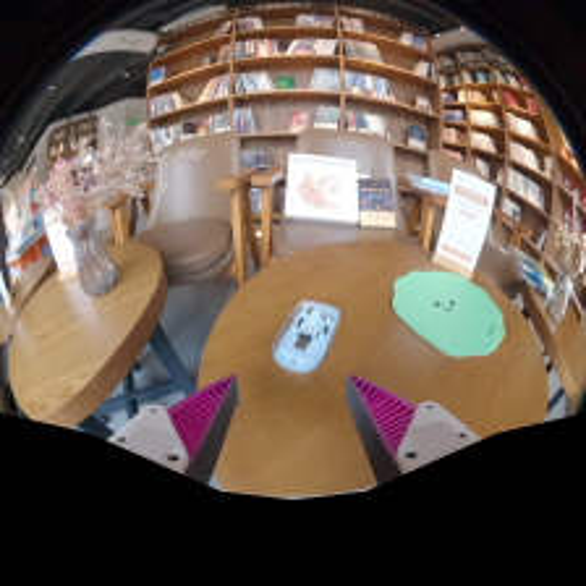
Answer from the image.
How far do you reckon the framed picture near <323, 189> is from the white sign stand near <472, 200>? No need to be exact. 0.63 m
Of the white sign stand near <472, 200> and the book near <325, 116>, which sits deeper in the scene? the book
